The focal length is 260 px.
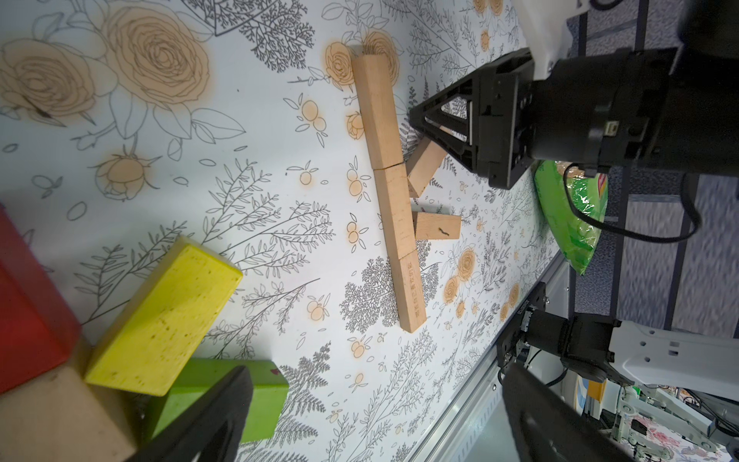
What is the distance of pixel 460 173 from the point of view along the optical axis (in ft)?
0.984

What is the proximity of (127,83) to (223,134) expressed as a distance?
0.134 ft

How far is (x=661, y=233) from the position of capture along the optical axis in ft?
1.736

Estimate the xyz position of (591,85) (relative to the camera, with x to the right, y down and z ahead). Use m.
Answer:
(0.120, -0.074, 0.142)

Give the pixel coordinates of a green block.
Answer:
(255, 395)

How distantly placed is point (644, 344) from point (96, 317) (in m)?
0.564

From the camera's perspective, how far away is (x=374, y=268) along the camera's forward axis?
0.750 feet

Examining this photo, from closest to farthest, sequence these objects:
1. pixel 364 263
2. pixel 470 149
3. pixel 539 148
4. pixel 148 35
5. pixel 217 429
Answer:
pixel 217 429 → pixel 148 35 → pixel 539 148 → pixel 470 149 → pixel 364 263

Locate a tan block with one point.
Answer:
(59, 415)

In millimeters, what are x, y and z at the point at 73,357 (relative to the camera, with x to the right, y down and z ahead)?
(-115, 46, 99)

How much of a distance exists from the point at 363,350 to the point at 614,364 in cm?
37.1

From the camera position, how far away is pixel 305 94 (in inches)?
6.73

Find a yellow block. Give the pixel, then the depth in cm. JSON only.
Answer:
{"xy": [164, 316], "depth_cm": 11.1}

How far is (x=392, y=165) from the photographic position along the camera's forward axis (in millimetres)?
211

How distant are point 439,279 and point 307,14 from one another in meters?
0.253

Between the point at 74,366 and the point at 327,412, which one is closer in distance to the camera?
the point at 74,366

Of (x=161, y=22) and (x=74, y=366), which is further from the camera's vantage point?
(x=161, y=22)

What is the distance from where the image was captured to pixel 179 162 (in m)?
0.132

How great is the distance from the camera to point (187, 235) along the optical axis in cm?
13.8

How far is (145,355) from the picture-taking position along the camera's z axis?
10.9 cm
